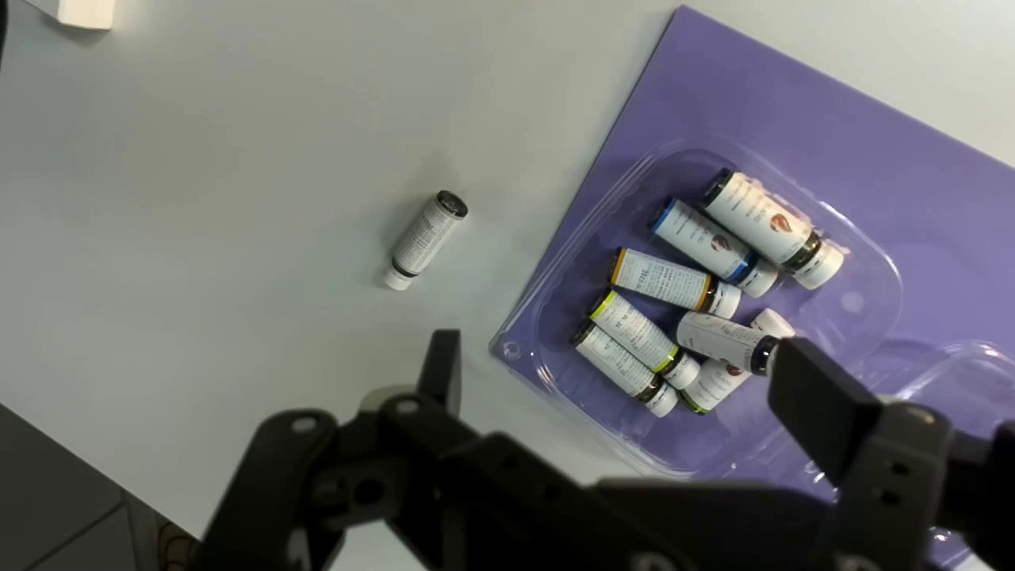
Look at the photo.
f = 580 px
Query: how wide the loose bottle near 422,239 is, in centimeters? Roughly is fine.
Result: Close to 3 cm.
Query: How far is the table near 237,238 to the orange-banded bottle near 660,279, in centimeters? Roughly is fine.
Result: I'd say 33 cm.
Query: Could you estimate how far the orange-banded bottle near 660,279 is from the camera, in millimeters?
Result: Around 352 mm.
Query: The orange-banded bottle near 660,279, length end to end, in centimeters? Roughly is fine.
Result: Around 8 cm, longest side.
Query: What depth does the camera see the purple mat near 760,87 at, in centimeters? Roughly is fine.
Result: Depth: 33 cm.
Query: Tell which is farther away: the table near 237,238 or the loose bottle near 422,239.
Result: The table is the more distant one.
